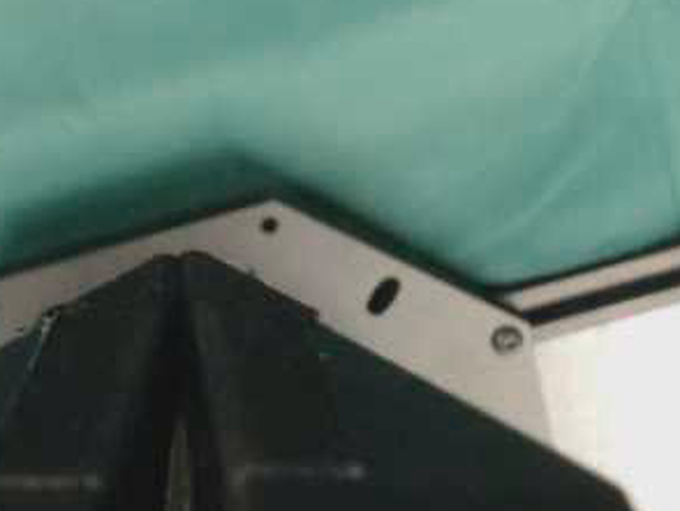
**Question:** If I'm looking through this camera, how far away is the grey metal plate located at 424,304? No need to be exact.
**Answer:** Around 42 centimeters.

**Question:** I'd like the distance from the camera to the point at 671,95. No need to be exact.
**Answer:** Around 41 centimeters.

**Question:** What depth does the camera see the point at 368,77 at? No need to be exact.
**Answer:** Around 39 centimeters.

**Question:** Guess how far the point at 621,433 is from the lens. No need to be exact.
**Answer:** Around 48 centimeters.

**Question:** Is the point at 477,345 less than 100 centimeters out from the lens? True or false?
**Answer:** True.

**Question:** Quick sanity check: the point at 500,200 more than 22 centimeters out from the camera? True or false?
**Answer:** True.

